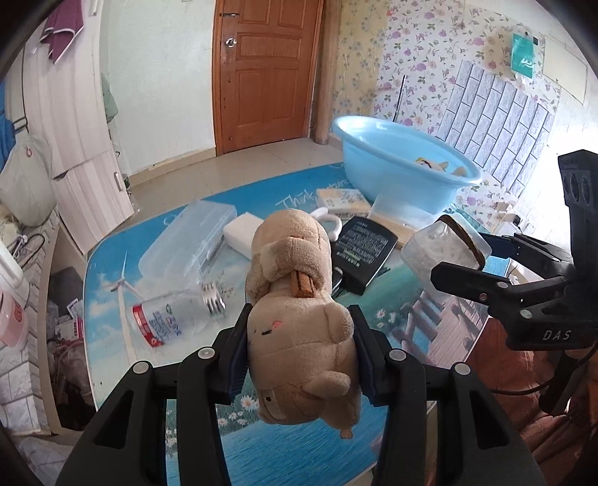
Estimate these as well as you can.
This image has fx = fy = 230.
For this image, determine the depth of point <336, 347>.
8.1 centimetres

For this image, determine the depth of point <139, 110>.
96.2 centimetres

For this image, determine the depth of point <323, 179>.
36.4 centimetres

For this image, determine the depth of point <210, 293>.
16.3 centimetres

For this image, determine the depth of point <335, 123>.
30.1 centimetres

For this image, determine the depth of point <345, 88>.
149.2 centimetres

How far is point <281, 98> from where the picture was taken?
155.0 centimetres

